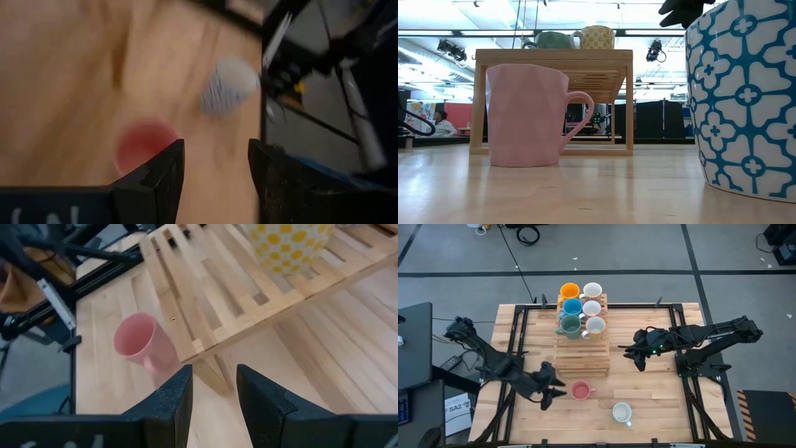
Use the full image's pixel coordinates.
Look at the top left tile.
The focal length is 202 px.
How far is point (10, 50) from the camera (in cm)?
32.0
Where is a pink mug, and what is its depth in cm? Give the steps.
Position in the image: (143, 143)
Edges: (116, 159), (166, 125)
Size in pixels = √((166 - 116)² + (159 - 125)²) = 60 px
True size ≈ 7.6 cm
Depth = focal length · true size / size in pixels = 202 · 7.6 / 60 = 25.6 cm
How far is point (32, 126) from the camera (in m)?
0.286
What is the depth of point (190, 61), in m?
0.488
